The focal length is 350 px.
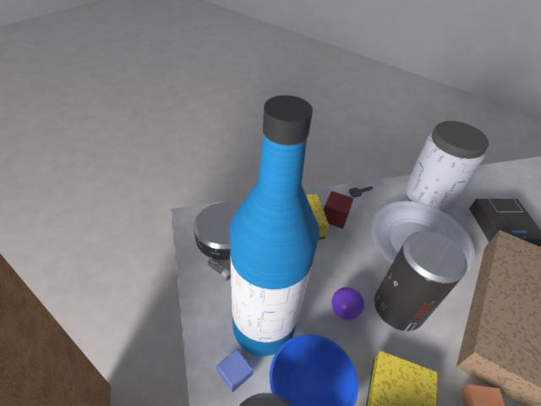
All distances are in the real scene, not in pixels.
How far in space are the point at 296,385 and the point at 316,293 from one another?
0.392 ft

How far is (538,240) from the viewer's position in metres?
0.528

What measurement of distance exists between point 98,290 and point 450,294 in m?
1.124

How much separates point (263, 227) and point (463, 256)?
0.238 m

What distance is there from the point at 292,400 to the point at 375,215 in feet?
0.959

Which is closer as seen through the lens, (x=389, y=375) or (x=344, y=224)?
(x=389, y=375)

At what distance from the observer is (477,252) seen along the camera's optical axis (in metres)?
0.533

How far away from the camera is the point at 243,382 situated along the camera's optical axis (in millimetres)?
384

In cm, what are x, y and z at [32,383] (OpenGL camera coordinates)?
(-39.2, -29.8, -58.5)

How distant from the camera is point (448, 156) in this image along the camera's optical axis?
51.0cm

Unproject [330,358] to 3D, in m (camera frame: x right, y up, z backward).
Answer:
(0.068, -0.174, -0.397)

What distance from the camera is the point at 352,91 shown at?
227.0 centimetres

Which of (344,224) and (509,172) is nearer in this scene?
(344,224)

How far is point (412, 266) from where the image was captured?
14.34 inches

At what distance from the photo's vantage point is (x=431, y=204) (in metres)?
0.570

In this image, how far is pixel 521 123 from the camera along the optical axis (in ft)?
7.017

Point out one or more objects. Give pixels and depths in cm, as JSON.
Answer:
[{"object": "block", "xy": [234, 370], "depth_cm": 37.7}, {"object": "cube", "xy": [337, 209], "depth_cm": 52.6}, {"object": "box", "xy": [505, 219], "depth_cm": 54.9}, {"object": "can", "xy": [419, 280], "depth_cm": 36.4}]
